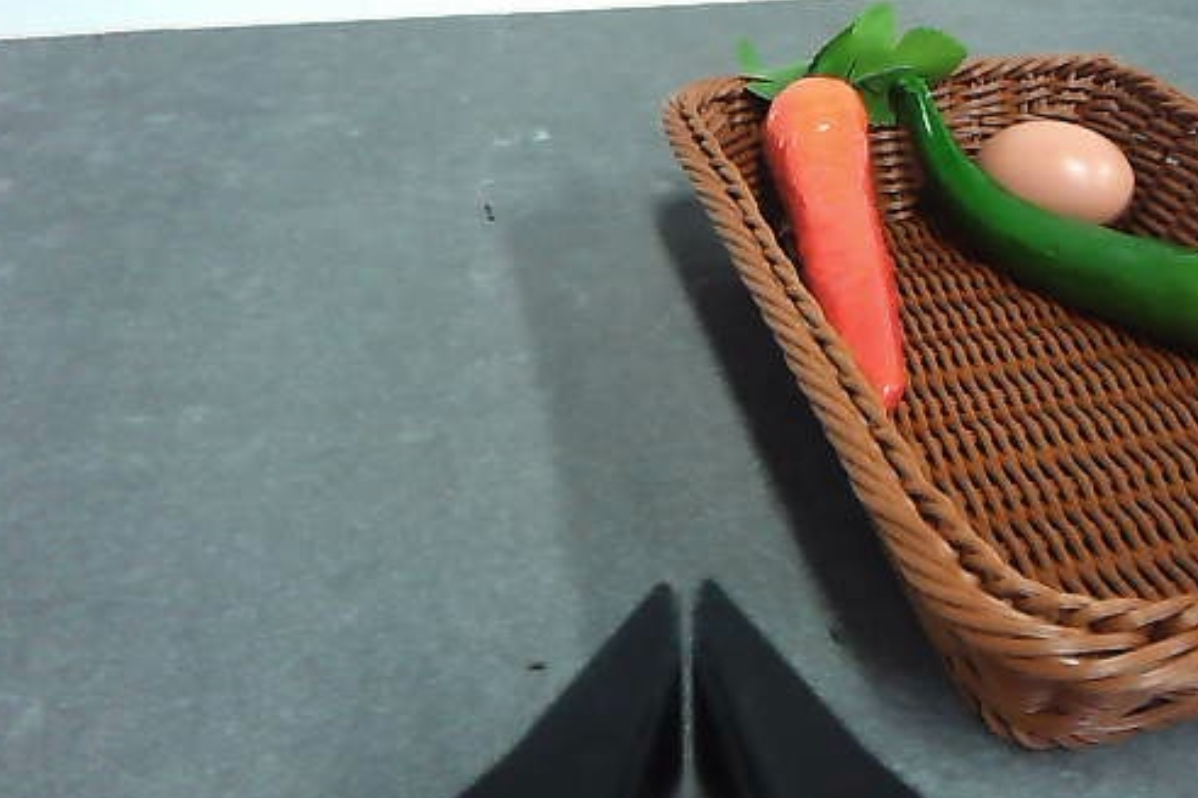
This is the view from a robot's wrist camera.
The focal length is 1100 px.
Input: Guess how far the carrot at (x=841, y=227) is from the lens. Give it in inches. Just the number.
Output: 14.1
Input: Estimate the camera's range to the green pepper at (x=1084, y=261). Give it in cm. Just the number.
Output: 37.2
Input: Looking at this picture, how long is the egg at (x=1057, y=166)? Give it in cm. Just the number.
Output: 5.4
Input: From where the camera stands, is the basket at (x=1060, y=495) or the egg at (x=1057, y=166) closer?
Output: basket
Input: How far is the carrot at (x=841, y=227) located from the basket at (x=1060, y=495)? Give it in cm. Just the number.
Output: 10.9
